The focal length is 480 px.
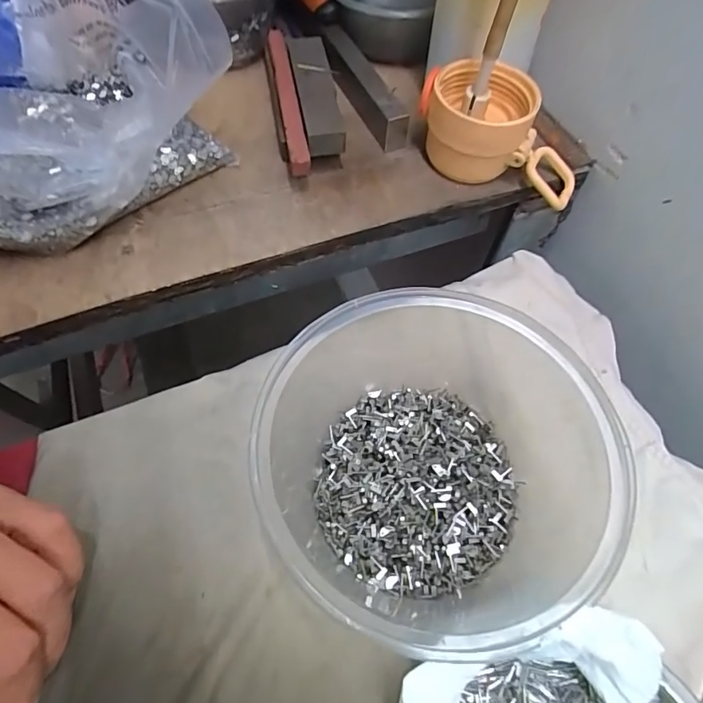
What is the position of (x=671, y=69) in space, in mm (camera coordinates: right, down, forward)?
(271, -239, 404)

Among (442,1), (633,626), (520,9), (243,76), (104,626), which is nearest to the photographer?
(633,626)

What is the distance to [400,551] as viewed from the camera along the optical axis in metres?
0.224

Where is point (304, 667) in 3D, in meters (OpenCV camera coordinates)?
(-0.020, 0.134, 0.202)

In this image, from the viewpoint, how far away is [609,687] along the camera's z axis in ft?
0.613

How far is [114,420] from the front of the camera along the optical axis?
0.267 m

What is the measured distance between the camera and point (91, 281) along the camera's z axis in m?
0.270

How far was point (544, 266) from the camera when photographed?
32.5 centimetres

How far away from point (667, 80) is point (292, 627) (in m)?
0.508

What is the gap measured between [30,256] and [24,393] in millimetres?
167

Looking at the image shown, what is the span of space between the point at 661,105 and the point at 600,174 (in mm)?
180

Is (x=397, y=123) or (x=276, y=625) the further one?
(x=397, y=123)

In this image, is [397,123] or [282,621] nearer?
[282,621]

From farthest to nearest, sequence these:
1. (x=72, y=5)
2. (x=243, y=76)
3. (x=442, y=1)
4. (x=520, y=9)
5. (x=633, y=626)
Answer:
(x=243, y=76)
(x=442, y=1)
(x=72, y=5)
(x=520, y=9)
(x=633, y=626)

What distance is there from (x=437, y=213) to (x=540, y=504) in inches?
7.24

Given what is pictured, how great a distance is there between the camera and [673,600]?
0.218 metres

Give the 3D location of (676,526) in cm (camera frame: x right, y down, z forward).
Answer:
(16.4, 8.8, 24.0)

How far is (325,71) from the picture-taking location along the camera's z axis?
0.322 metres

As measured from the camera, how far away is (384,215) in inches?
11.69

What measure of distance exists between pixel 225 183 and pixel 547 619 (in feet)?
0.958

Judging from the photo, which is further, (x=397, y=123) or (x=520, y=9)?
(x=397, y=123)

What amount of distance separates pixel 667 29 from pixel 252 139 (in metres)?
0.340

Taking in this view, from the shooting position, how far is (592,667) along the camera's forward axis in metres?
0.191
